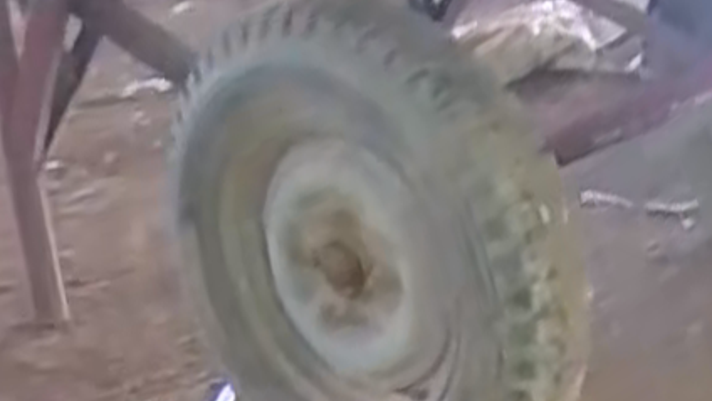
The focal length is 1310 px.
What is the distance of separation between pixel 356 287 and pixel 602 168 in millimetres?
1056

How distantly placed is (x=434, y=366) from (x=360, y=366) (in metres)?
0.135

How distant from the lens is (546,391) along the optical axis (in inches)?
44.70

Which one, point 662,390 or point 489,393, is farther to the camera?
point 662,390

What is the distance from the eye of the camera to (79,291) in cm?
228.0

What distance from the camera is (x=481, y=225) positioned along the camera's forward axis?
3.544 ft

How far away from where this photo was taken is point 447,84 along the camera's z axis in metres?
1.130

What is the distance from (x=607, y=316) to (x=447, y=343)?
2.018 ft

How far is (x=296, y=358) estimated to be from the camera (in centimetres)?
150.1

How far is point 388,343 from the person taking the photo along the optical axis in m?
1.295

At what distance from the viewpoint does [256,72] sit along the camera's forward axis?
1.245 m

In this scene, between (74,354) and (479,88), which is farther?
(74,354)

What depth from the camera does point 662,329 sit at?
5.425ft

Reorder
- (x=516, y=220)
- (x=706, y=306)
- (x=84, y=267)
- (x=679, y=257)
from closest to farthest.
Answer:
1. (x=516, y=220)
2. (x=706, y=306)
3. (x=679, y=257)
4. (x=84, y=267)

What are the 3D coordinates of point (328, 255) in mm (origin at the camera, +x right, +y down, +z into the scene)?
(-28, 55, 1311)

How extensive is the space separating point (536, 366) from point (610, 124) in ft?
0.750

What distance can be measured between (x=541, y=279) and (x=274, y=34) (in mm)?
354

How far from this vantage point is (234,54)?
1233 mm

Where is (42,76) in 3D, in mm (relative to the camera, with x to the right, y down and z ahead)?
(-473, -188, 1991)

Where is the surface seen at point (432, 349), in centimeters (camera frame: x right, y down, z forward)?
(7.1, 13.9, 121.8)

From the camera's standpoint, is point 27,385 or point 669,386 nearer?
point 669,386

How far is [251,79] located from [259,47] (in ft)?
0.105

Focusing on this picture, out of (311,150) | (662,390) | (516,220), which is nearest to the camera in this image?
(516,220)
